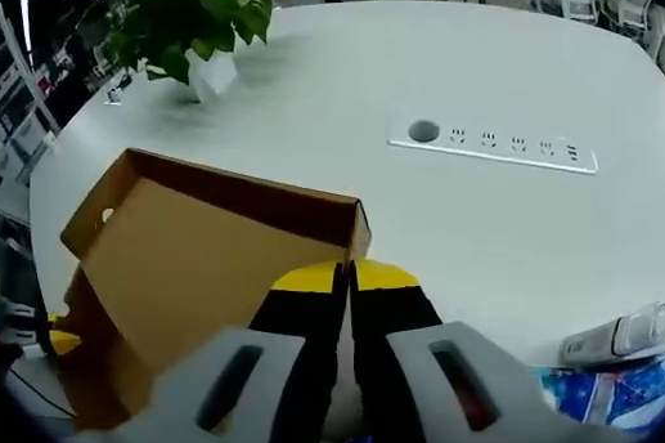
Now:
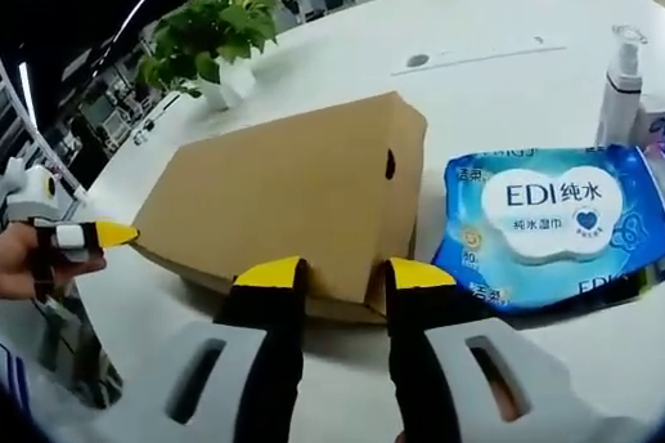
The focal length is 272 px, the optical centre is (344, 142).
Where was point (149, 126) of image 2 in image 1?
[125, 83]
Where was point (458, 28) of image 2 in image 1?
[481, 89]
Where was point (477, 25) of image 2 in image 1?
[505, 91]
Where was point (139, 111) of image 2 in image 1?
hidden
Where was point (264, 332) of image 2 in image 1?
on the gripper
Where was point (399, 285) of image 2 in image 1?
on the gripper
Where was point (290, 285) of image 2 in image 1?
on the gripper
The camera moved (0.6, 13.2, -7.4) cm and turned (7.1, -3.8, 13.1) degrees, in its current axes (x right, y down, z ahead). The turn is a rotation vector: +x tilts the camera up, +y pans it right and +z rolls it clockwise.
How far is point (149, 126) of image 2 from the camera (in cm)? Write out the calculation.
Match in image 1: (125, 83)
Lens distortion: too large to triangulate
Depth by eye ≈ 101.0 cm
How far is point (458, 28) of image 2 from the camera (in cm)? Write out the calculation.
Match in image 1: (481, 89)
Lens distortion: too large to triangulate
Depth by eye ≈ 46.3 cm
